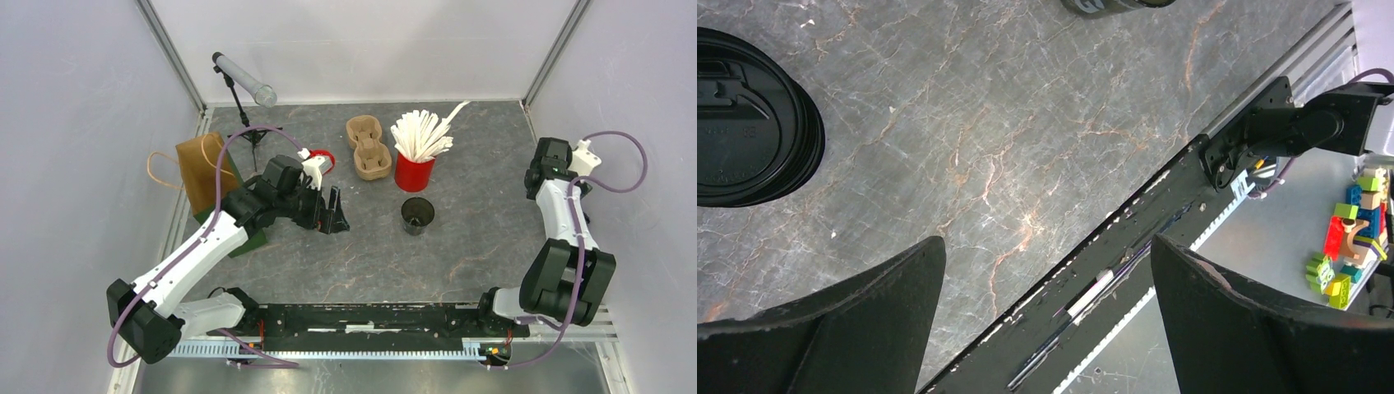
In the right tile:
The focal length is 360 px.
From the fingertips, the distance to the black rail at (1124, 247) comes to 28.7 cm.
